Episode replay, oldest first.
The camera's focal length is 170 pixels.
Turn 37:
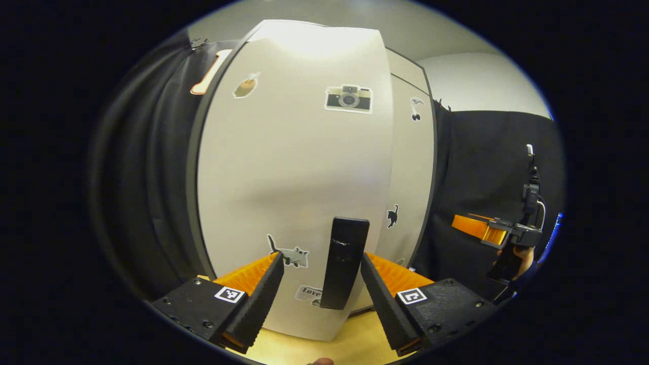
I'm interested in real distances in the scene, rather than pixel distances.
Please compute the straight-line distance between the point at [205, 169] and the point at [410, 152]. ~34.0 centimeters
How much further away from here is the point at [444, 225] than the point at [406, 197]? ~55.5 centimeters
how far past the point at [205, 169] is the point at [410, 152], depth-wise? ~12.9 centimeters
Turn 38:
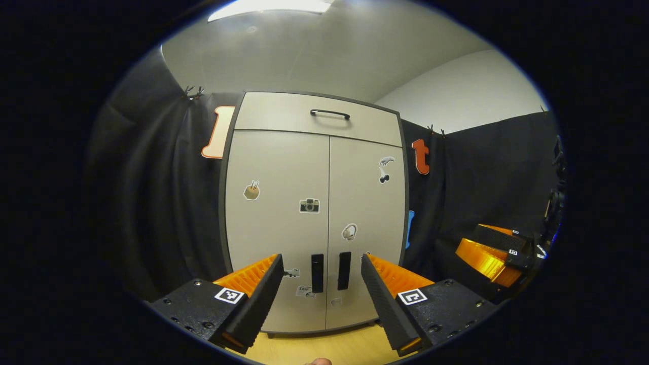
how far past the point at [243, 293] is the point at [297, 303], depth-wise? ~24.6 centimeters
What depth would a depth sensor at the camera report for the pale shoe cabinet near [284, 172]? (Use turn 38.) ~34.6 centimeters
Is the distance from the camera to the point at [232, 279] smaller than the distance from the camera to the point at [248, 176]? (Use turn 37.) yes
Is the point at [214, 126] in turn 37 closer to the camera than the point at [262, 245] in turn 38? yes
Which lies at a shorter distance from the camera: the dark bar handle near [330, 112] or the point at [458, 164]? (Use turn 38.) the dark bar handle near [330, 112]
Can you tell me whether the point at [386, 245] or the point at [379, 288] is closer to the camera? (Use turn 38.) the point at [379, 288]
